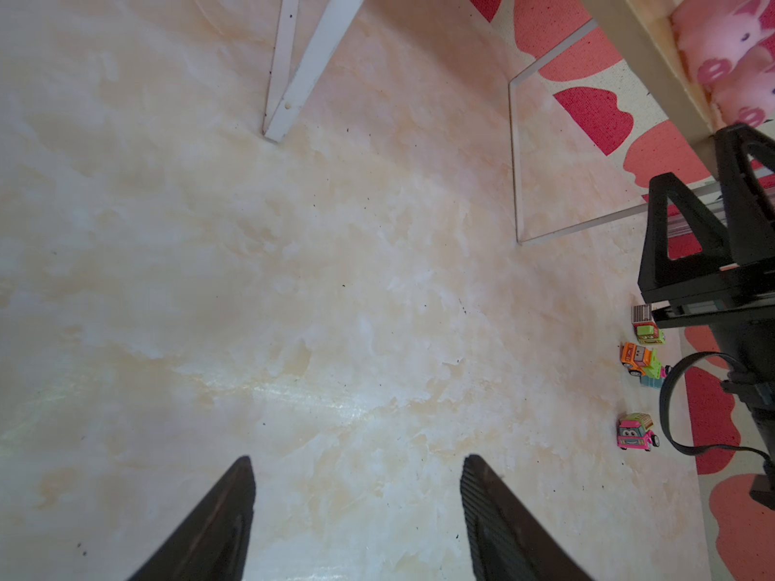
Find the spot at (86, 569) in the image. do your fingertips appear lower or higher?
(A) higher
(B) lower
A
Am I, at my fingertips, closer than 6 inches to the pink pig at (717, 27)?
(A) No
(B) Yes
A
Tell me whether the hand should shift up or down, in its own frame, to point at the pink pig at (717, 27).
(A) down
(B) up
B
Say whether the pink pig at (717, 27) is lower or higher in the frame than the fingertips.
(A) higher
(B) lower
A
